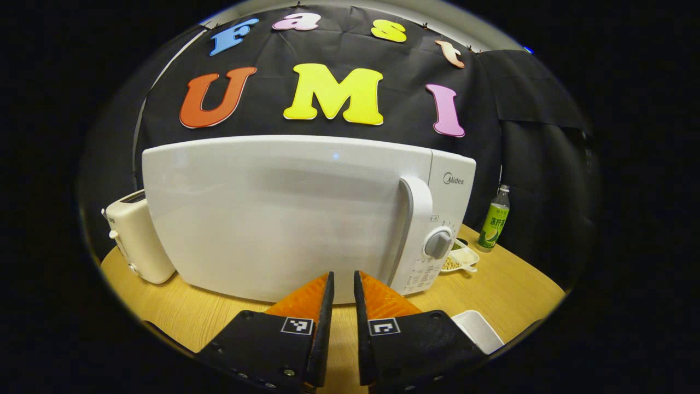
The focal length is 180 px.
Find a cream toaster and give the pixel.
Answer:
(137, 235)

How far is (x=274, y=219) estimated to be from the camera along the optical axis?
147 millimetres

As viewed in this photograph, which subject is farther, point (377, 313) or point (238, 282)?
point (238, 282)

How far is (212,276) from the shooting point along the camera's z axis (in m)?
0.156

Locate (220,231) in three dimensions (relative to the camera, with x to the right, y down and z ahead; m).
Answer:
(-0.132, 0.037, 0.141)

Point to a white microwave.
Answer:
(285, 214)

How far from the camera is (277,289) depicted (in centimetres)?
17.5

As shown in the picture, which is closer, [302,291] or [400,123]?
[302,291]

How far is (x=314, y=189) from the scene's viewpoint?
145 millimetres

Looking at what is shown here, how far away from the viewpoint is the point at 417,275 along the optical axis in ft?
0.673

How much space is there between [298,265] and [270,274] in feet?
0.128

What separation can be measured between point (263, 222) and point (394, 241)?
131mm

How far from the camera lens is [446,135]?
0.606 metres

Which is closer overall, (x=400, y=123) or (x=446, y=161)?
(x=446, y=161)

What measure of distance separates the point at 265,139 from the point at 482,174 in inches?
37.12

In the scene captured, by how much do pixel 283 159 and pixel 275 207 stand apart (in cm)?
4.8

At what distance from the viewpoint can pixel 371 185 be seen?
0.151m

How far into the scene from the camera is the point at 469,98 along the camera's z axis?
22.76 inches

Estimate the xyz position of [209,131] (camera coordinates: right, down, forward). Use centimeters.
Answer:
(-49.3, -27.5, 42.5)
